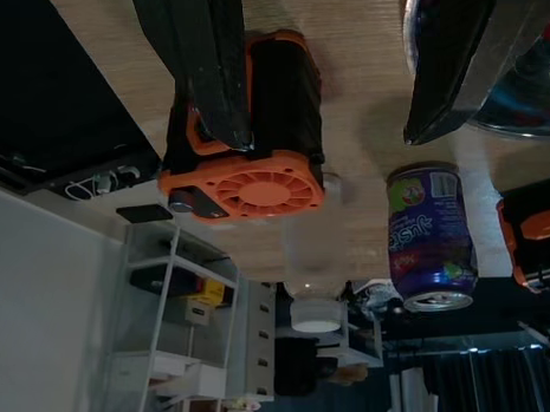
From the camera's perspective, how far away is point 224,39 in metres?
0.074

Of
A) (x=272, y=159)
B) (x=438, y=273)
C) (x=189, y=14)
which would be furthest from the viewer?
(x=438, y=273)

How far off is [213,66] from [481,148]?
27.4 cm

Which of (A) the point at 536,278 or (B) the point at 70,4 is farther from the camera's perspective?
(A) the point at 536,278

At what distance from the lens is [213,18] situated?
6.8 cm

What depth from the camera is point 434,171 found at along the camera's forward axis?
31.4 cm

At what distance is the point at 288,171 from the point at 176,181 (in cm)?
4.7

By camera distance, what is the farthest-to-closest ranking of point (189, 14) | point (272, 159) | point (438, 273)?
point (438, 273) > point (272, 159) > point (189, 14)

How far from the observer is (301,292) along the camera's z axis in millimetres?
311

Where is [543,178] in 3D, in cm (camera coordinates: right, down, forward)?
(19.5, -2.0, 33.4)

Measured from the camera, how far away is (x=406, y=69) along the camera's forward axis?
236 mm

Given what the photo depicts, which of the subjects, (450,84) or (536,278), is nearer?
(450,84)

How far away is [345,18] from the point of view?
0.679ft

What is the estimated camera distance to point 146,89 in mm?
269

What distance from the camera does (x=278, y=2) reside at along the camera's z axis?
0.659 ft

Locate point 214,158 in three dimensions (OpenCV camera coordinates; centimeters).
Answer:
(-2.4, -1.9, 19.0)

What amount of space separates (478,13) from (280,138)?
0.122m

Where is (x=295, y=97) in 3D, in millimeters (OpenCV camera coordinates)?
(8, -46, 198)

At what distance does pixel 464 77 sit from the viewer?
0.243ft

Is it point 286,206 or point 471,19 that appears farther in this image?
point 286,206

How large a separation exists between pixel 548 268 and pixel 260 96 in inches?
9.46

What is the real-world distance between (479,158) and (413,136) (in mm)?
244
